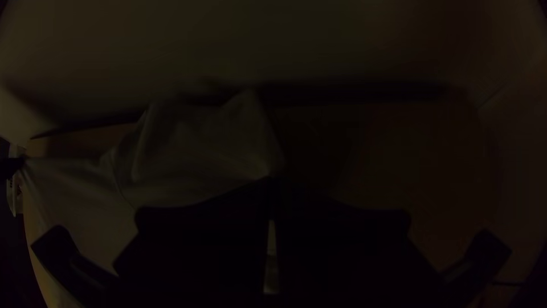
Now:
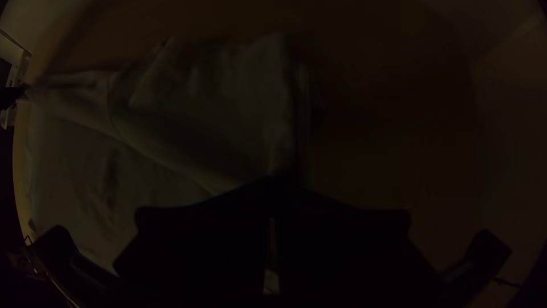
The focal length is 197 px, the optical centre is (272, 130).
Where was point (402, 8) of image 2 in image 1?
[423, 136]
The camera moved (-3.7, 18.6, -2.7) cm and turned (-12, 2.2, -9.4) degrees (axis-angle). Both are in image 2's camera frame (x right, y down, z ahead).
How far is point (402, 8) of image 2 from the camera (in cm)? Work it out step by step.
Same point in image 1: (423, 136)
Lens distortion: too large to triangulate
Depth ~ 20.9 cm
